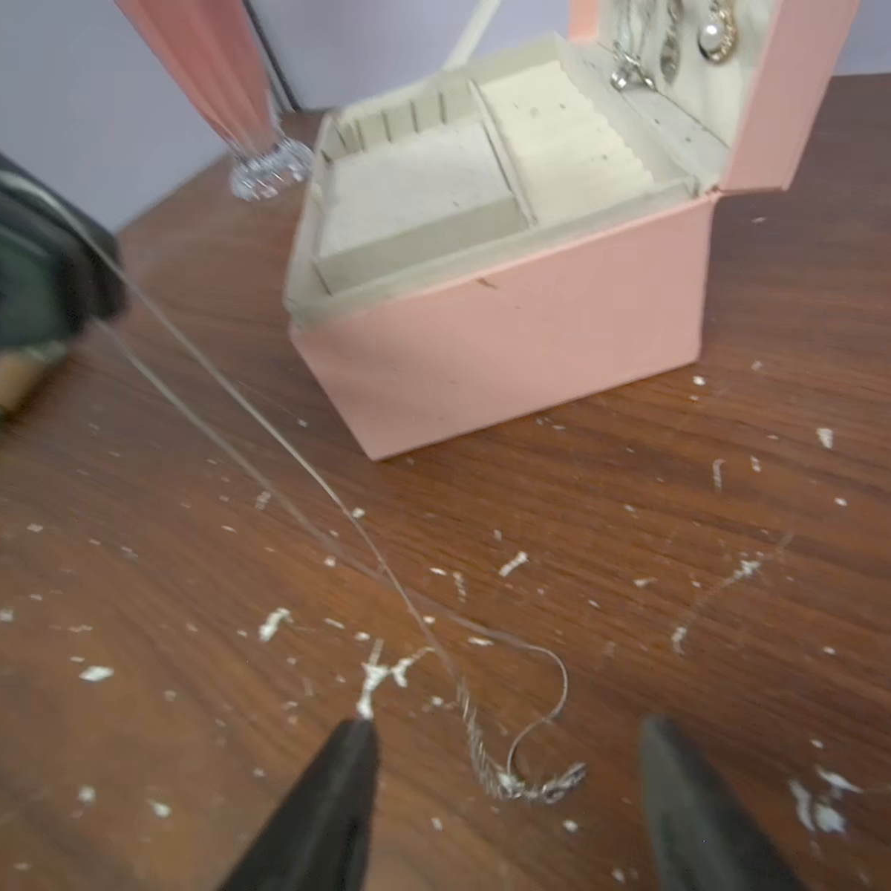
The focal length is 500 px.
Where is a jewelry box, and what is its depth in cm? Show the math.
Position in the image: (497, 267)
Edges: (288, 272), (814, 115)
Size in pixels = sqrt((814 - 288)^2 + (272 - 115)^2) = 549 px
True size ≈ 21.6 cm
Distance from the camera = focal length * true size / size in pixels = 500 * 21.6 / 549 = 19.7 cm
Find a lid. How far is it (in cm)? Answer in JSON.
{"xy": [755, 94], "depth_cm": 17.2}
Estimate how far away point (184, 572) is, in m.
0.25
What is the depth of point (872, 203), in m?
0.30
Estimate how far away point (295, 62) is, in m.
0.72
